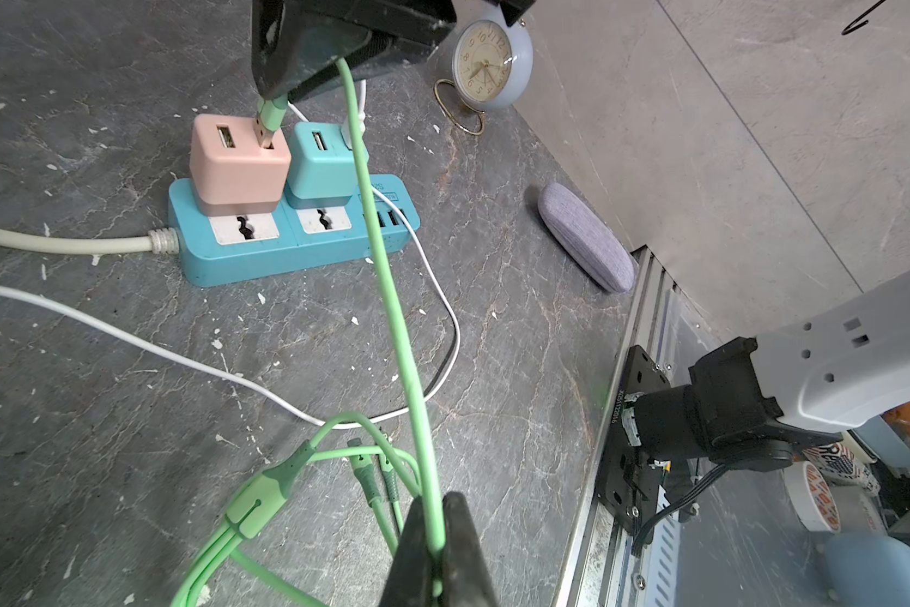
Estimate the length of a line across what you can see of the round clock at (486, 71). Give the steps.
Actual span ≈ 8.5 cm
Opposite edges: (454, 53), (522, 92)
Span in the image = √((522 - 454)² + (92 - 53)²) = 78 px
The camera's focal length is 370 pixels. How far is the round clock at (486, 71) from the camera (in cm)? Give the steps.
Depth = focal length · actual span / span in the image = 370 · 8.5 / 78 = 40.3 cm
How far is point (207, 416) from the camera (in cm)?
19.4
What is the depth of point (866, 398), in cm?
23.1
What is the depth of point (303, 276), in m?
0.25
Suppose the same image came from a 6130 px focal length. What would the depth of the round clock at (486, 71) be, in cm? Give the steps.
Depth = focal length · actual span / span in the image = 6130 · 8.5 / 78 = 668.0 cm
